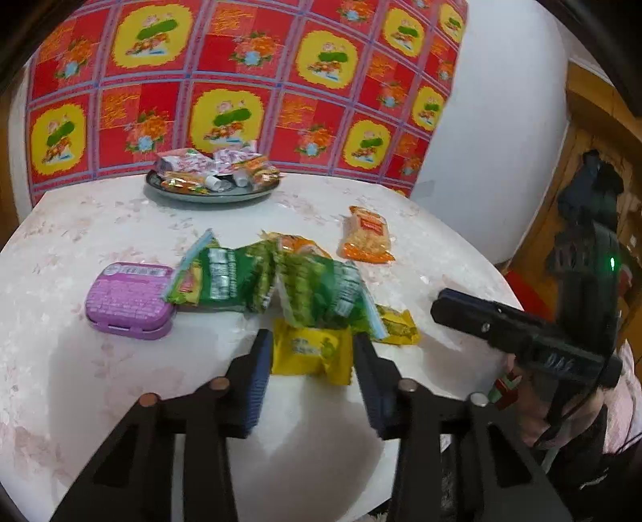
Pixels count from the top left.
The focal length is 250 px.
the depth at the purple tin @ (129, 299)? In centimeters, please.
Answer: 10 cm
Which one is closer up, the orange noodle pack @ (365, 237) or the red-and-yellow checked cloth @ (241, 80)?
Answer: the orange noodle pack
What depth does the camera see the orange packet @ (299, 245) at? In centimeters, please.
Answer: 18 cm
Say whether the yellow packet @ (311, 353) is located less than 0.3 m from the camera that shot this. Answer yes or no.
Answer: yes
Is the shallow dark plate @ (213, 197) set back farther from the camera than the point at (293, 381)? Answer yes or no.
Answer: yes
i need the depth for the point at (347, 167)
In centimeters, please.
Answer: 48 cm
